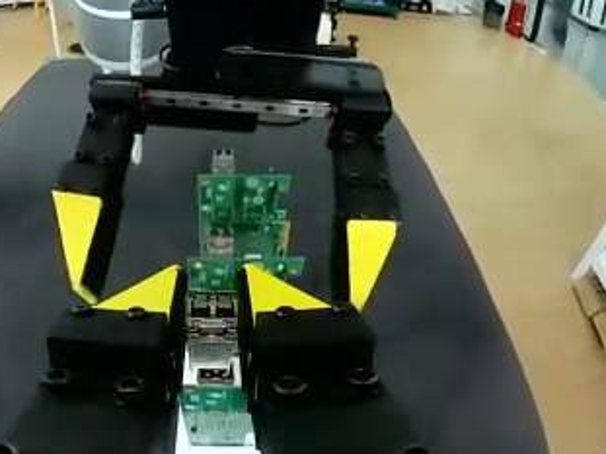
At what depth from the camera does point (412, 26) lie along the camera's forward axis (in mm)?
3461

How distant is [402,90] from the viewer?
2.42 metres

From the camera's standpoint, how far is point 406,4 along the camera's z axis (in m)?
3.76

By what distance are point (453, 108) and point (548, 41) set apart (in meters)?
2.37

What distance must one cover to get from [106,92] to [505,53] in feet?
12.71

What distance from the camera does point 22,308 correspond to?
0.33 m

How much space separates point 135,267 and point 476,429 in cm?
35.1

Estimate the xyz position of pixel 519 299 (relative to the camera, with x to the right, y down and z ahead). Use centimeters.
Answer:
(78.2, 30.2, 134.0)

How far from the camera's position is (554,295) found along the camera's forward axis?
4.434 feet

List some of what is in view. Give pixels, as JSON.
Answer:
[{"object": "module", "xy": [211, 355]}]

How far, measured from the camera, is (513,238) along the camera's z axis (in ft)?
5.10

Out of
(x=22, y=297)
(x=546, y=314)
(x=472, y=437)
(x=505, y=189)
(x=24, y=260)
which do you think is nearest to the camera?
(x=472, y=437)

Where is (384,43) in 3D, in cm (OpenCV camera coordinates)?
(69.2, -140.6, 300.6)

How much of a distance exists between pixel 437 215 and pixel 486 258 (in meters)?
1.14

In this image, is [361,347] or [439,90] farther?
[439,90]

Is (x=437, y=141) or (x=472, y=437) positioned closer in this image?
(x=472, y=437)

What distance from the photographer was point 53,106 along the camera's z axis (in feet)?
1.91

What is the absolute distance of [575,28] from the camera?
3074 mm
